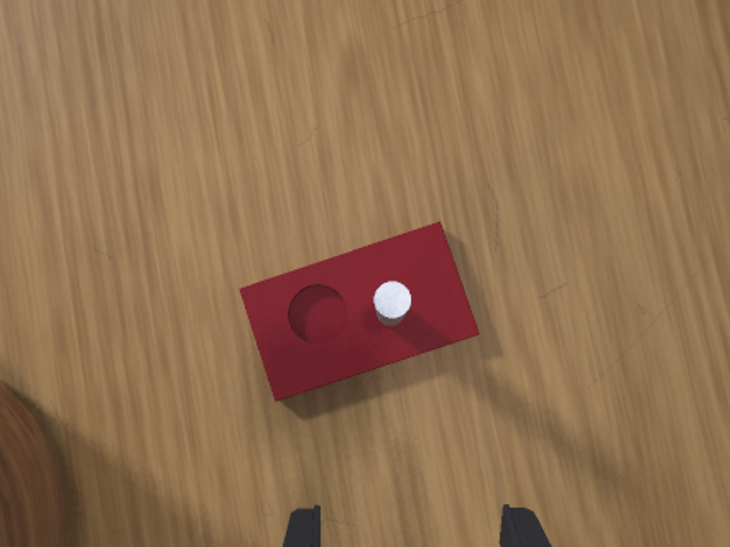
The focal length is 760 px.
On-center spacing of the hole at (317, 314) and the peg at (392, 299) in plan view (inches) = 1.1
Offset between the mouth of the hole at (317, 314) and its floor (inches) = 0.2
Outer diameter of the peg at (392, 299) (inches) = 0.4
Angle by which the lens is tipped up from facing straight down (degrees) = 6
